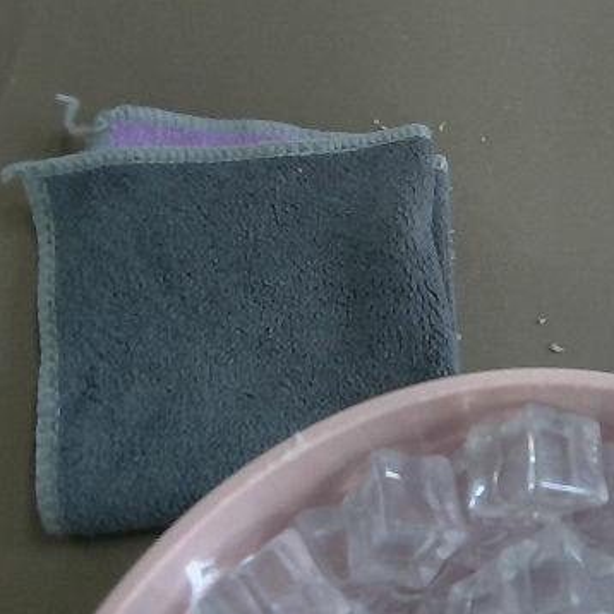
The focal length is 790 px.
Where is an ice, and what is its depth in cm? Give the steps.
Pixel: (403, 517)
Endpoints: (347, 518), (463, 518)
Size in pixels = 463 - 347 = 116 px
True size ≈ 2.7 cm
Distance from the camera = focal length * true size / size in pixels = 790 * 2.7 / 116 = 18.4 cm
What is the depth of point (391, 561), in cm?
18.6
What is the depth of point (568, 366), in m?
0.27
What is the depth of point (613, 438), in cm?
17.7
